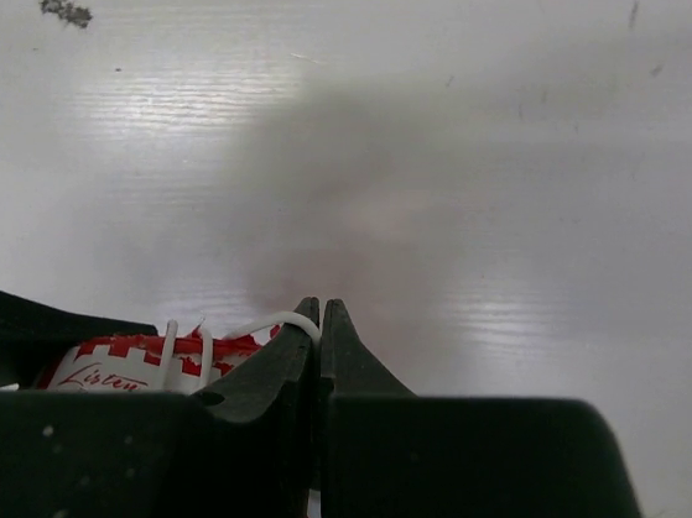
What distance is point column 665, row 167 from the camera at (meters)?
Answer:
About 0.241m.
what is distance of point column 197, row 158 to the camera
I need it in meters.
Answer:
About 0.267m.
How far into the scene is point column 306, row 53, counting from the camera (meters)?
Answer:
About 0.243m.
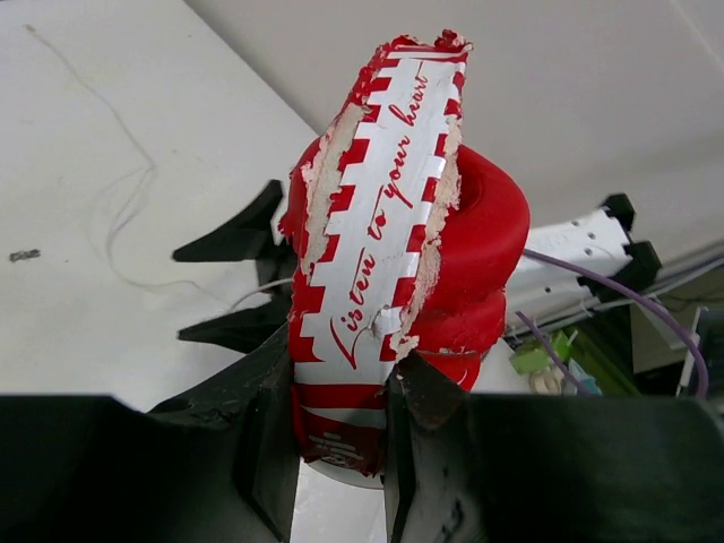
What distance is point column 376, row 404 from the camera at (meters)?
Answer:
About 0.103m.
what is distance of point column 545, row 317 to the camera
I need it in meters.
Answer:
About 0.886m.
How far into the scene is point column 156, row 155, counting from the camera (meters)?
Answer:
About 0.652m.
